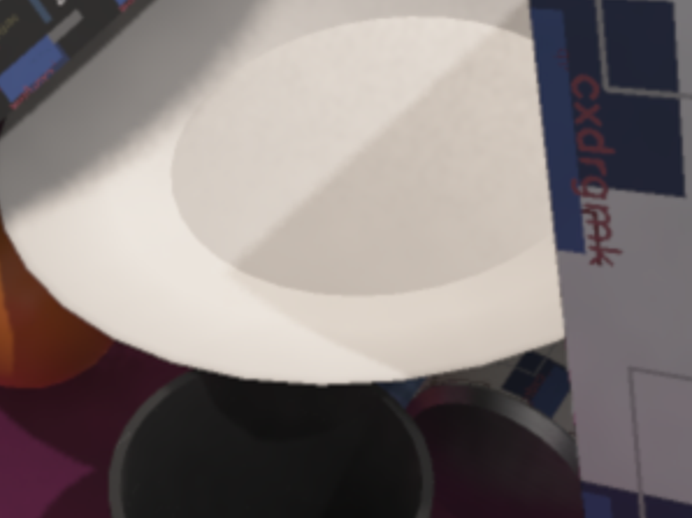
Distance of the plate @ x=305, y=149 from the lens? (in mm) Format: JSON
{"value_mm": 559}

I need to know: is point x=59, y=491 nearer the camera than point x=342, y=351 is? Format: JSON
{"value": false}

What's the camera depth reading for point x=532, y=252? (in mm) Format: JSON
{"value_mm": 505}

